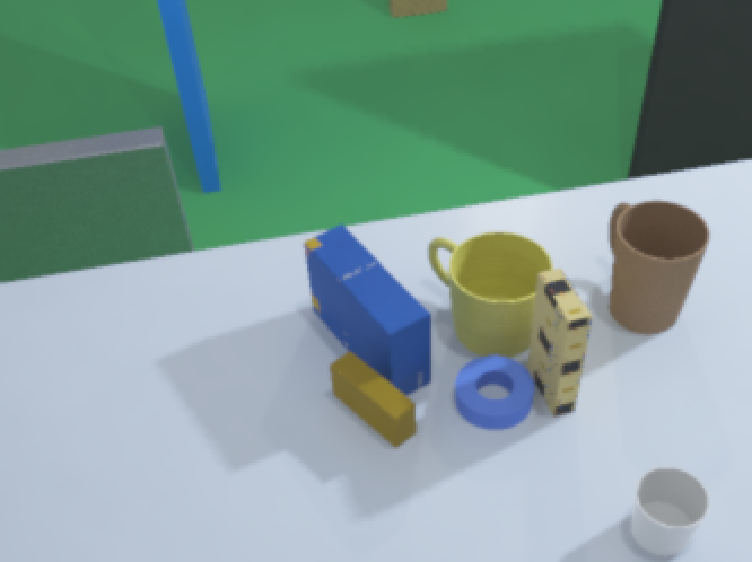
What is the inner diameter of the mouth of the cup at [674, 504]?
5 cm.
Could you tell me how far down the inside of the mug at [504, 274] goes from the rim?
7 cm.
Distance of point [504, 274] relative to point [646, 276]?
13 cm.
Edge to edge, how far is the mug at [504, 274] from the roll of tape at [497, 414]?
1 cm.
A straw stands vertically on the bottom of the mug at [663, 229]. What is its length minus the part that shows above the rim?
9 cm.
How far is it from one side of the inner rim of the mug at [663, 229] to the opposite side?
7 cm.
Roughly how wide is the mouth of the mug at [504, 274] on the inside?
8 cm.
